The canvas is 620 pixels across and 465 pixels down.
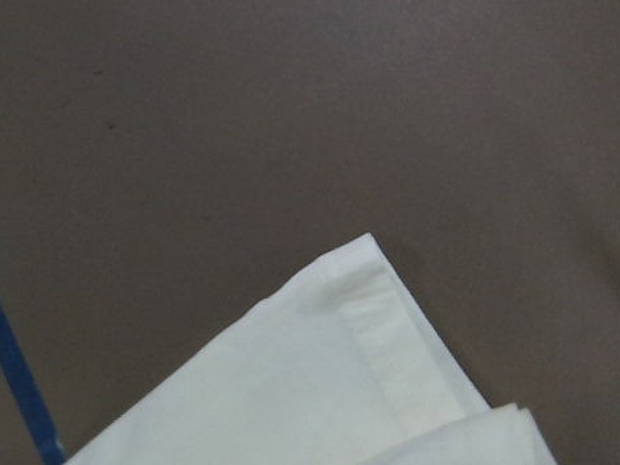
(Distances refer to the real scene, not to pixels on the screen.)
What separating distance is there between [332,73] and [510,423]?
12.5 centimetres

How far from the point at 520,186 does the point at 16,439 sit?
0.199 meters

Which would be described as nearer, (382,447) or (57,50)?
(382,447)

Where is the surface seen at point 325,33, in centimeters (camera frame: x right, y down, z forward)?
(0.6, -7.0, 21.4)

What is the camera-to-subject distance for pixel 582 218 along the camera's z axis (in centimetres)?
20.1

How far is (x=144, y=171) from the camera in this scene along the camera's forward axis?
0.724ft

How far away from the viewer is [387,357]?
0.667 ft

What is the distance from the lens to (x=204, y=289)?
21.6 cm

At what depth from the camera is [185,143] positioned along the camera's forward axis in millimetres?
219

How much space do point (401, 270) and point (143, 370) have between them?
0.097m

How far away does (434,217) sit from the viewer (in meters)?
0.207

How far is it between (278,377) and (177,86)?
0.110m

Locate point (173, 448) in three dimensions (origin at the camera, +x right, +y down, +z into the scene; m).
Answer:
(-0.047, 0.074, 0.211)

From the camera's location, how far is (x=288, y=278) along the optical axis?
0.698 ft

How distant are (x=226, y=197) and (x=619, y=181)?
0.130 m

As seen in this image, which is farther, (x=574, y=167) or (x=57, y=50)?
(x=57, y=50)

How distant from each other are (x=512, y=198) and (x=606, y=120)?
0.127ft

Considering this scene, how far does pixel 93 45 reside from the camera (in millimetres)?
225

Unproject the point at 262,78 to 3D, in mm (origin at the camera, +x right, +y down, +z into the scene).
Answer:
(-17, -55, 216)

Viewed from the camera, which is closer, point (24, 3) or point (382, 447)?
point (382, 447)

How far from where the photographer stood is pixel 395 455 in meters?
0.161
